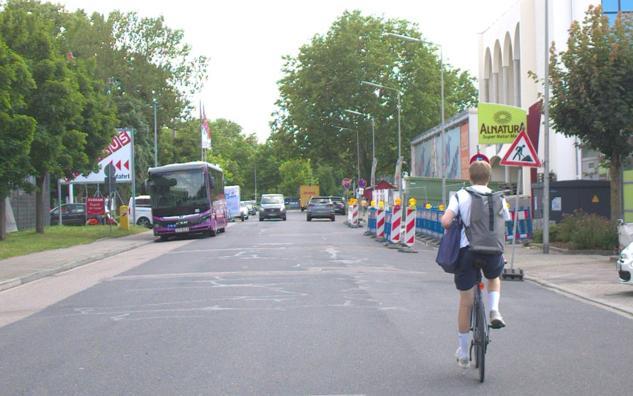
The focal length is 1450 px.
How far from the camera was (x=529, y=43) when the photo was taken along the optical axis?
79532mm

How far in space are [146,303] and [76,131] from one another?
3192 cm

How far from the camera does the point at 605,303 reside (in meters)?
22.7

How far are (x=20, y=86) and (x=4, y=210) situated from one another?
58.5 ft

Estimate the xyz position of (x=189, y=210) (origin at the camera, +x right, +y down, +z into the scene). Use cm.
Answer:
(-536, 54, 6091)

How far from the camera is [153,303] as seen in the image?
22325 millimetres

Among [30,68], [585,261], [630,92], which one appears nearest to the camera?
[585,261]

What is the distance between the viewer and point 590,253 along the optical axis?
3805cm

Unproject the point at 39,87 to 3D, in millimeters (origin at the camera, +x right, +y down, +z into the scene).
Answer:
(-8884, -3530, 46322)

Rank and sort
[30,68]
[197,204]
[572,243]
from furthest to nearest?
[197,204] > [30,68] > [572,243]

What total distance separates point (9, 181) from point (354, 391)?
4317 cm

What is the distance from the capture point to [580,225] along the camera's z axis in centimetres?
4265

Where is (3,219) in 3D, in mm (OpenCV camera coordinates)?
(-13396, 926, 61720)

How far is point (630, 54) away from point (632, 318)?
20331 millimetres

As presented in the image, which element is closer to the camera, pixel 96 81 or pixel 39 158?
pixel 39 158

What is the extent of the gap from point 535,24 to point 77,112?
30.5 metres

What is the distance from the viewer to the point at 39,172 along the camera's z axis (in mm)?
52943

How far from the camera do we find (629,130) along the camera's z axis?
3913cm

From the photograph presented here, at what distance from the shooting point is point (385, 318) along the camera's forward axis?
18.7 meters

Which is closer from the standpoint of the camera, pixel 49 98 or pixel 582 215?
pixel 582 215

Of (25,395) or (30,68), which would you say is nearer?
(25,395)

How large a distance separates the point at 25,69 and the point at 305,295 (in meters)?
25.1

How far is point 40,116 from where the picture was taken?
53.2 m
